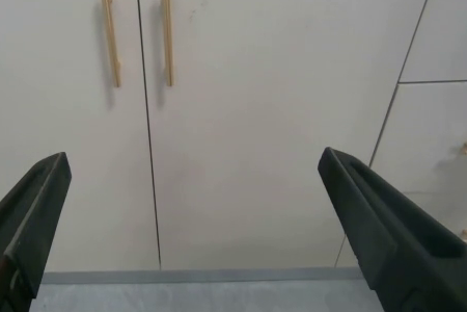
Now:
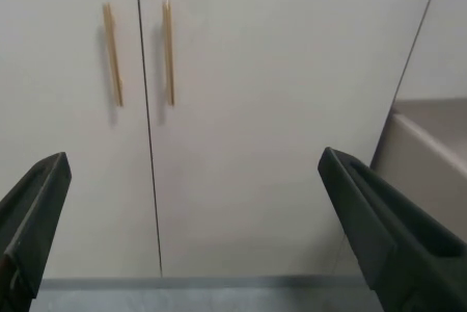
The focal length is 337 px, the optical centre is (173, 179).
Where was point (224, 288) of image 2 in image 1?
[225, 282]
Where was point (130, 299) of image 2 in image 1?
[128, 293]
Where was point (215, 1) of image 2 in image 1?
out of view
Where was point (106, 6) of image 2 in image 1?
out of view
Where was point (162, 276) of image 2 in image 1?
[161, 269]
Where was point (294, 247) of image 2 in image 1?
[296, 237]
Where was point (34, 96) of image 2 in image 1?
[29, 78]
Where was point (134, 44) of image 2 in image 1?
[132, 22]
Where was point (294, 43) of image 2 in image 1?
[296, 21]
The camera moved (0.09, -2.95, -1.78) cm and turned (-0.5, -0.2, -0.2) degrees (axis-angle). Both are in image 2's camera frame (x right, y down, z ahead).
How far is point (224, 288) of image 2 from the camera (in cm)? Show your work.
Same point in image 1: (225, 282)
Lens distortion: small
Corrected for the turn = (225, 282) rotated by (0.5, 0.2, 0.2) degrees = (226, 279)
Shift in y = 279 - 288 = -9 px, too small to triangulate
Estimated depth ≈ 87.4 cm
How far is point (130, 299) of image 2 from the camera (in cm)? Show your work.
Same point in image 1: (128, 293)
Lens distortion: small
Corrected for the turn = (128, 293) rotated by (0.5, 0.2, 0.2) degrees = (129, 290)
Shift in y = 290 - 299 = -9 px, too small to triangulate
Estimated depth ≈ 86.5 cm
